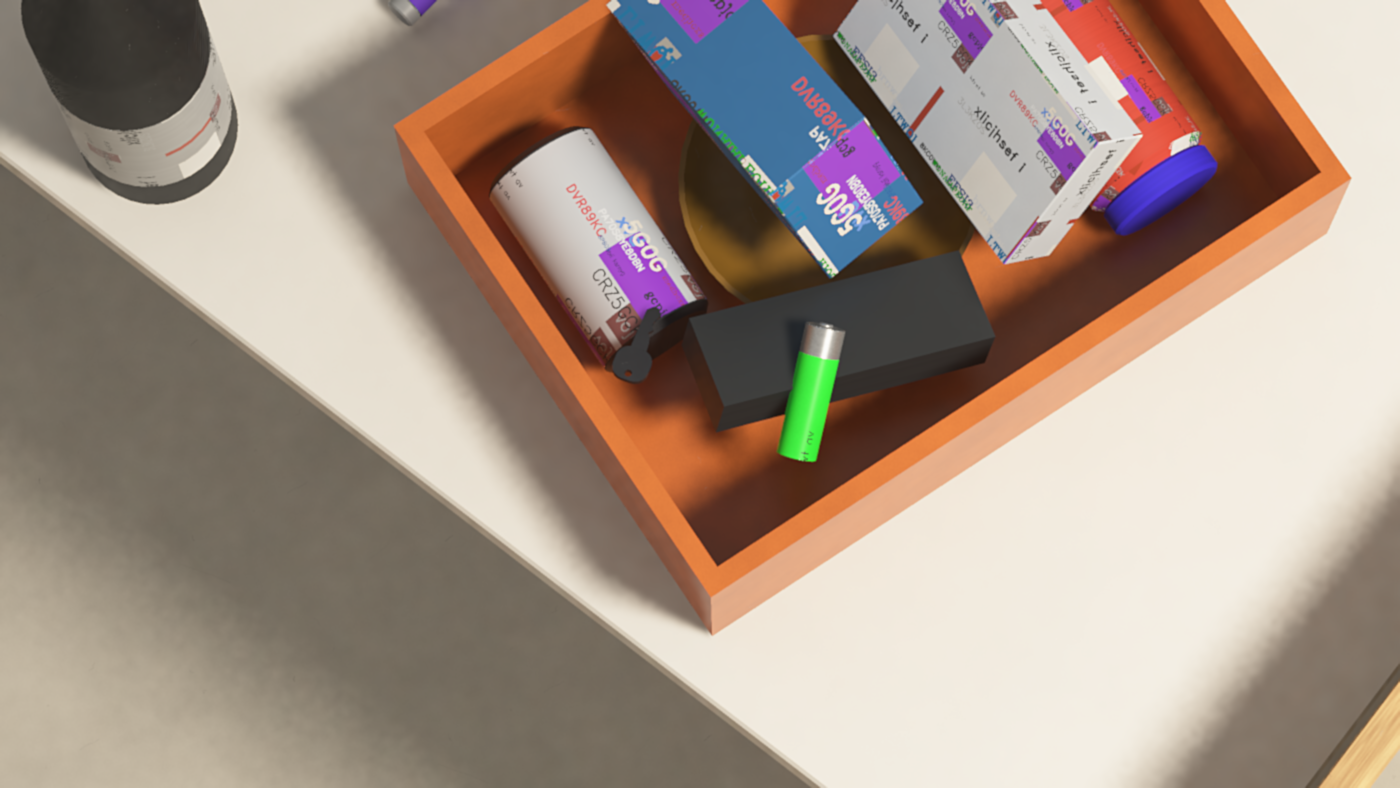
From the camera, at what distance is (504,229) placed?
113.26 inches

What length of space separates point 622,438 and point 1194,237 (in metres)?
0.35

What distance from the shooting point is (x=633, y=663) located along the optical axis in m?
3.54

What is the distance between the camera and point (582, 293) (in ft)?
9.22

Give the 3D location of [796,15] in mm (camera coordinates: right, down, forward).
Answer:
(53, -207, 2901)

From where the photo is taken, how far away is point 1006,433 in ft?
9.26

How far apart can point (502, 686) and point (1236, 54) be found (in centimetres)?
94.4

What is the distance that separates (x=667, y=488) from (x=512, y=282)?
165 millimetres

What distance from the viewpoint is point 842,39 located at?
9.314ft

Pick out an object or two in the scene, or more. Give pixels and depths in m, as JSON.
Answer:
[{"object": "can", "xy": [595, 244], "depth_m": 2.807}, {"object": "battery", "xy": [810, 391], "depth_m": 2.751}]

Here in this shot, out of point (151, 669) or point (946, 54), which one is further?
point (151, 669)

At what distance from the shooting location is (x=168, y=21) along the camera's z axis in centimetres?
264.7

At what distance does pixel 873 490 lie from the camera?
8.943 ft

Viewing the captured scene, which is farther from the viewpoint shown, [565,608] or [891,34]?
[565,608]

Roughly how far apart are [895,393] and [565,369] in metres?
0.21

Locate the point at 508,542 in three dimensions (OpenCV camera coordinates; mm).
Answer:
(-103, 80, 2844)

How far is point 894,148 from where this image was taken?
2.88 metres
